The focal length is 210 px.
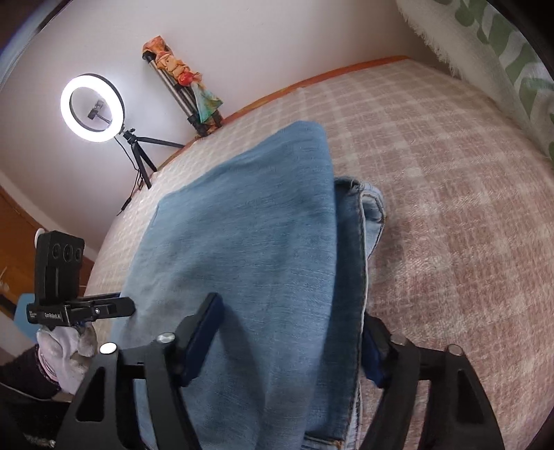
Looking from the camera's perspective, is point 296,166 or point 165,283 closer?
point 296,166

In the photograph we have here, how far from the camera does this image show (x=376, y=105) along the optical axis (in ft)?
0.67

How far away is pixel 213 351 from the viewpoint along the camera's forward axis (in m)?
0.09

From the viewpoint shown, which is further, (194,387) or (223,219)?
(223,219)

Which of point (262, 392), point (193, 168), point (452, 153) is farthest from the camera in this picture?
point (193, 168)

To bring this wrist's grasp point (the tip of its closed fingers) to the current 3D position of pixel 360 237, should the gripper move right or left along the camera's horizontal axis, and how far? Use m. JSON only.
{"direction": "right", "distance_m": 0.035}

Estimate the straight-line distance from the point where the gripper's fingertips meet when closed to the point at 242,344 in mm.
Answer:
47

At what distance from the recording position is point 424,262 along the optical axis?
10.4 cm

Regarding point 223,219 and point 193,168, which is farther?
point 193,168

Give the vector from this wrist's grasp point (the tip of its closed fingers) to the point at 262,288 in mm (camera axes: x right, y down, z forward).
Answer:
(-9, -14, -33)

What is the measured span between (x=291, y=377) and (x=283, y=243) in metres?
0.06

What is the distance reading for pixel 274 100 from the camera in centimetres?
37.1

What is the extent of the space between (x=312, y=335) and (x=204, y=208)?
0.12m

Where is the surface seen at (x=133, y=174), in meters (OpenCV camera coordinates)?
(-0.570, -0.254, 0.666)

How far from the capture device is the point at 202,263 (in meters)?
0.13

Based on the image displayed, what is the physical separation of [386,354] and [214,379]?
79 millimetres

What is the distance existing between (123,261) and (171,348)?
1.312ft

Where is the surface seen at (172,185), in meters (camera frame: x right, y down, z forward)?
(-0.220, -0.110, 0.391)

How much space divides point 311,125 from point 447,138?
13.4 cm

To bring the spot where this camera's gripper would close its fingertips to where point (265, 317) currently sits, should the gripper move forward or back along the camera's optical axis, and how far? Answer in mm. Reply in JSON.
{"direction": "back", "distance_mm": 42}

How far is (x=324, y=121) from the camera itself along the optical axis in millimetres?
233

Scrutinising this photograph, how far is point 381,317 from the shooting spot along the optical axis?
0.331 feet

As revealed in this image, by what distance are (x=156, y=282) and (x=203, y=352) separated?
110 mm

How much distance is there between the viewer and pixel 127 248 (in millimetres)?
369

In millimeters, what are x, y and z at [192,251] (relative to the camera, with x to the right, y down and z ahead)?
(-62, 9, 144)

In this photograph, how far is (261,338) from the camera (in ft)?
0.27

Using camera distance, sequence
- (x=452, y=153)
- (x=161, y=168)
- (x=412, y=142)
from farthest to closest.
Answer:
(x=161, y=168)
(x=412, y=142)
(x=452, y=153)
